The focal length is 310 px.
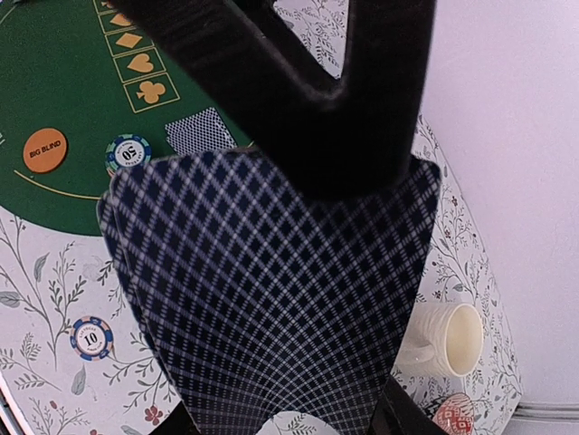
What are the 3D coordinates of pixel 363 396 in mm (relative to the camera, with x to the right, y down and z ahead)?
(18, 46, 68)

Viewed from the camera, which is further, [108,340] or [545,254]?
[545,254]

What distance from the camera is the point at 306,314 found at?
59 millimetres

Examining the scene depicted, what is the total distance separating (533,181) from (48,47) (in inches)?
28.39

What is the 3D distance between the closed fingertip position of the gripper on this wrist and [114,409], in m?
0.228

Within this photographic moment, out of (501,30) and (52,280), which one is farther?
(501,30)

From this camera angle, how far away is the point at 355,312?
0.058 metres

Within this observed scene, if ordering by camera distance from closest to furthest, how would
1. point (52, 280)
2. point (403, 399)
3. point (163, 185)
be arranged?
point (163, 185), point (403, 399), point (52, 280)

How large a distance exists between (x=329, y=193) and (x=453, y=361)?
0.387m

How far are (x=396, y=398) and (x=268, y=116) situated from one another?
0.072 metres

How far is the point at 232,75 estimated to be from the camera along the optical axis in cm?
3.6

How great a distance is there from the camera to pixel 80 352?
20.7 centimetres

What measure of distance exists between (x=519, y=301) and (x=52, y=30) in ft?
2.857

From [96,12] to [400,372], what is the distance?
62.4 cm

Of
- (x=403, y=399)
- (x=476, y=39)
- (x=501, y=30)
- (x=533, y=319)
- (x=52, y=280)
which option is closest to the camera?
(x=403, y=399)

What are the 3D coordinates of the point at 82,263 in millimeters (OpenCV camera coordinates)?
(-187, 43, 231)

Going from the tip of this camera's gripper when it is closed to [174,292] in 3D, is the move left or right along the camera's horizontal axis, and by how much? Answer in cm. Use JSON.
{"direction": "left", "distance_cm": 2.1}

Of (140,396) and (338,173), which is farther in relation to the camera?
(140,396)

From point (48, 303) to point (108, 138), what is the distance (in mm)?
170

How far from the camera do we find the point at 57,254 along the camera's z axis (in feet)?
0.725

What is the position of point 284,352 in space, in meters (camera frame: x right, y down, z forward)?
(-0.001, 0.030, 0.064)

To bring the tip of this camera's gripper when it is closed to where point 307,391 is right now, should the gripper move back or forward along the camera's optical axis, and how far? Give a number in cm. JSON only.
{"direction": "back", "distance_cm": 2.1}

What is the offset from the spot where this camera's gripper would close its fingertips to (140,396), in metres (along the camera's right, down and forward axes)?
(-0.136, 0.109, 0.127)

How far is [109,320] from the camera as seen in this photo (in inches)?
9.00

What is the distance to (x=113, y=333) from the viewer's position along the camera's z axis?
22.7 cm

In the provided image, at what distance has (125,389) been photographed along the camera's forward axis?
0.216 m

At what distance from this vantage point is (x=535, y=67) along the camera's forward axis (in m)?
0.330
